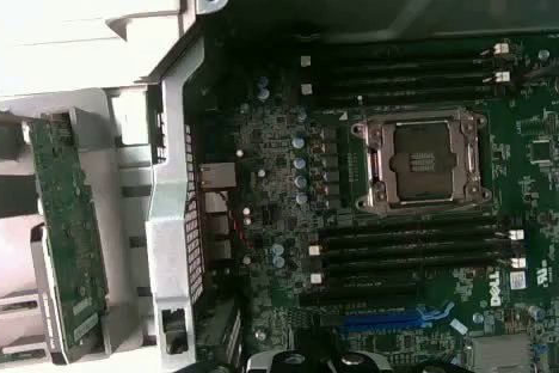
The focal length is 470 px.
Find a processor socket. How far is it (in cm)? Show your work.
Pixel: (423, 159)
Opposite edges: (367, 165), (477, 158)
Size in pixels = sqrt((477 - 367)^2 + (165 - 158)^2) = 110 px
True size ≈ 8.3 cm
Distance from the camera = focal length * true size / size in pixels = 470 * 8.3 / 110 = 35.5 cm
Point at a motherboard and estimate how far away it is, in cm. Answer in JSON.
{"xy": [417, 208], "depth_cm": 35.2}
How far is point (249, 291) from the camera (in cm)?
35.4
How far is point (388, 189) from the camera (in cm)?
34.8
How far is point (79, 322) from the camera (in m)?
0.309
